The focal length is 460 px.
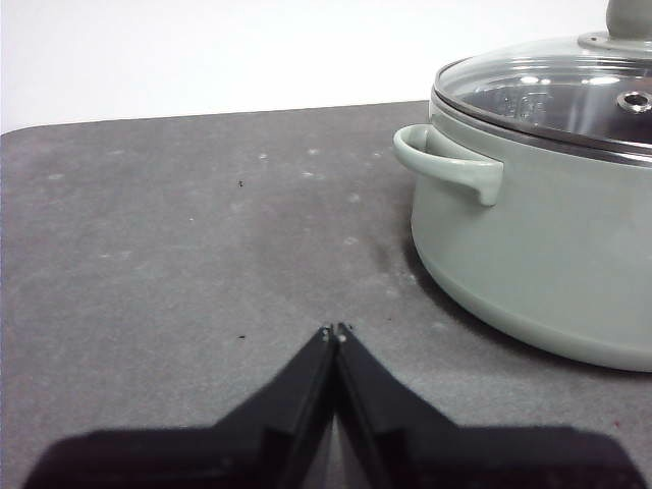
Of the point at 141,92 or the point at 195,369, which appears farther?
the point at 141,92

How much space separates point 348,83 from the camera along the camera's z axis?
2.501 feet

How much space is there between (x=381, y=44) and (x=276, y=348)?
0.598 metres

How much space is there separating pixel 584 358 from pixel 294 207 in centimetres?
29.0

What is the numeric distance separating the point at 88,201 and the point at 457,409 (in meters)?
0.417

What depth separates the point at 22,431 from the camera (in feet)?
0.815

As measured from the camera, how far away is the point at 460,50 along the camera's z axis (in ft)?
2.514

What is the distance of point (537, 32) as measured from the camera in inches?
30.33

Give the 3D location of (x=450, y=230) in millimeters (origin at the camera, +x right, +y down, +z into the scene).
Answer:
(72, -9, 284)

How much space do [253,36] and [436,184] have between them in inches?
20.99

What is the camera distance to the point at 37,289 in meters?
0.353

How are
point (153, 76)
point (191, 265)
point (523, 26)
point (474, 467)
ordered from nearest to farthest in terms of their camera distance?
point (474, 467)
point (191, 265)
point (153, 76)
point (523, 26)

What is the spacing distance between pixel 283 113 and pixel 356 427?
699 millimetres

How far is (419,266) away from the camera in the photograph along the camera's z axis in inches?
14.66

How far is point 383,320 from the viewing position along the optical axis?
1.047 ft

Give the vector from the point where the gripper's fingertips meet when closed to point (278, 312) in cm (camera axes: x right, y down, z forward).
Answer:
(-3.9, 2.1, 19.5)

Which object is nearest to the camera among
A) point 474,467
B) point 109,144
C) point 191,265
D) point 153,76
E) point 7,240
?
point 474,467

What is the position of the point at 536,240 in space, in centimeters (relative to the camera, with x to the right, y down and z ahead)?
(10.4, -0.2, 23.8)

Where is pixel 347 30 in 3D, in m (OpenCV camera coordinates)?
(0.022, -0.334, 0.719)

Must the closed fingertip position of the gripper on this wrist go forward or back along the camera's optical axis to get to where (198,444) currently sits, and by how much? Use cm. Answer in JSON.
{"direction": "back", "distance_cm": 7.8}

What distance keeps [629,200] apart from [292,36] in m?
0.618

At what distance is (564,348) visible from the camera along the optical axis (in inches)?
10.21

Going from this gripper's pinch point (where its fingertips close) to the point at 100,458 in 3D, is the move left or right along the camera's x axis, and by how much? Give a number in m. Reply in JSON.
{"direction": "left", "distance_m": 0.026}

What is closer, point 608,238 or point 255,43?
point 608,238

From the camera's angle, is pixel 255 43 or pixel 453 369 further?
pixel 255 43

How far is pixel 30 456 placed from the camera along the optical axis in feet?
0.775

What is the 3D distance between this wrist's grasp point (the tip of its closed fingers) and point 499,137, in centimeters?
15.6
